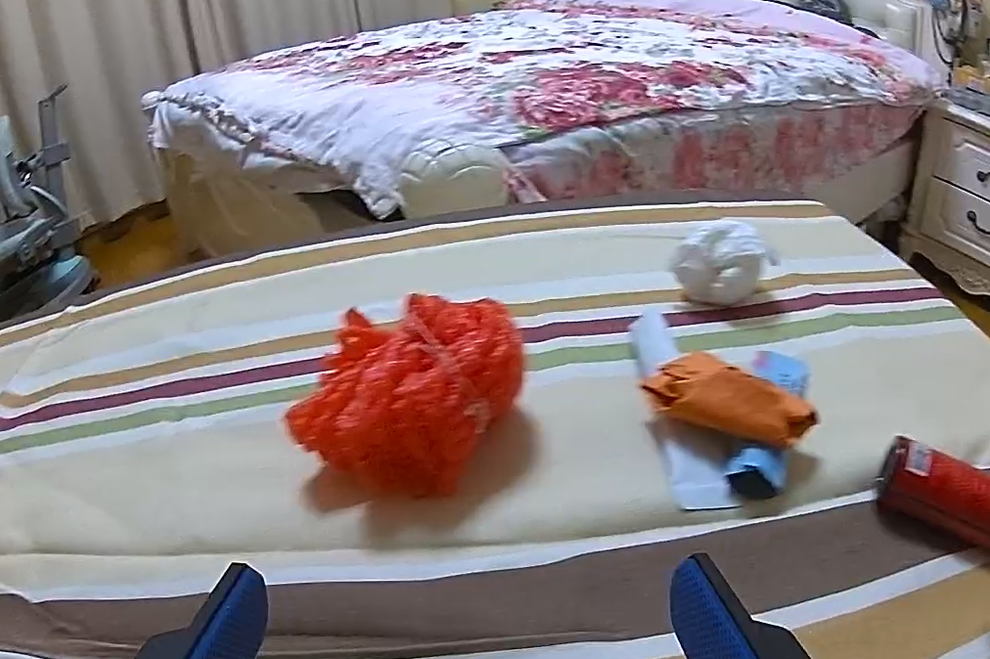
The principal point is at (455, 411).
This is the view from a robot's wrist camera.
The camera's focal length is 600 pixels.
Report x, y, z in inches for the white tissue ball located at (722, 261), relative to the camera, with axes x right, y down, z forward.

(4.5, -2.7, 9.6)

